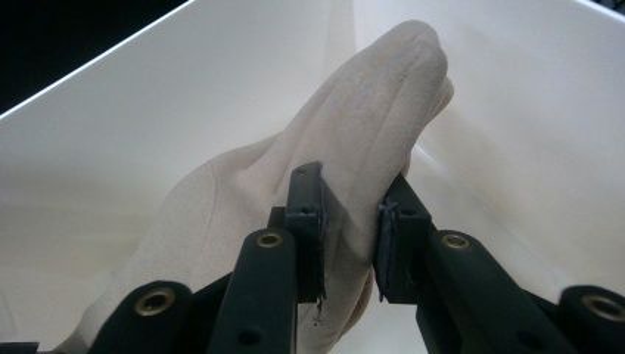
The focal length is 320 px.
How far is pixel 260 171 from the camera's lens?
0.139 m

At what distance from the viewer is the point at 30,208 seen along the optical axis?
17.7cm

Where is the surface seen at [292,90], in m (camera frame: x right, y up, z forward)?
(-0.014, 0.063, 0.236)

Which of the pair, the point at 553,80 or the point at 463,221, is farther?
the point at 463,221

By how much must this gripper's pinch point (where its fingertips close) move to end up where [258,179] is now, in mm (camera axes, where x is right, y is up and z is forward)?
(-31, 5, 24)

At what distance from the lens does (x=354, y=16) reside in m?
0.216

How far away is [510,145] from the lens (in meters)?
0.167

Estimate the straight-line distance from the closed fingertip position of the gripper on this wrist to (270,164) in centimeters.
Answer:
3.8

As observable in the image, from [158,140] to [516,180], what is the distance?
0.699ft

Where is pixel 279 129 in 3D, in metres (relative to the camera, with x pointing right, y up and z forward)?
(-0.026, 0.038, 0.259)

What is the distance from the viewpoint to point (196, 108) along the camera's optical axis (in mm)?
198

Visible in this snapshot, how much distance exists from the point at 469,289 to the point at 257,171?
0.330 ft

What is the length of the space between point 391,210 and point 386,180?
0.036 feet

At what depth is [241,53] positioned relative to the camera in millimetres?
188

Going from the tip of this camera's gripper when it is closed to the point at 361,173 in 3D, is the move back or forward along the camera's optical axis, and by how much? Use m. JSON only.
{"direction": "back", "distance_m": 0.024}

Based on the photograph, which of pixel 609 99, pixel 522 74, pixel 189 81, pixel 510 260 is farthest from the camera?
pixel 510 260

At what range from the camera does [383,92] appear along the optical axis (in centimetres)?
8.9

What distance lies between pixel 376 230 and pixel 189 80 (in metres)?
0.145

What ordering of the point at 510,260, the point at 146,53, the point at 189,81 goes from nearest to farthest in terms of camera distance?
the point at 146,53
the point at 189,81
the point at 510,260

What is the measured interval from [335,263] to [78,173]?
16.9 cm

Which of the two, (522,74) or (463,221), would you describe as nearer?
(522,74)

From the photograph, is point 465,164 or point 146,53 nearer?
point 146,53

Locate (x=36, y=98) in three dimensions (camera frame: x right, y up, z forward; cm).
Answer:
(-12.5, 3.6, 14.4)

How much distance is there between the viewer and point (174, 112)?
0.623 ft

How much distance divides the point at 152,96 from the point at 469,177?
205mm

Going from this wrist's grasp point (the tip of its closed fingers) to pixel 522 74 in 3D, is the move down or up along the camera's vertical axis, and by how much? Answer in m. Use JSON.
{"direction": "up", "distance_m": 0.050}

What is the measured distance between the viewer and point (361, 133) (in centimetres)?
9.0
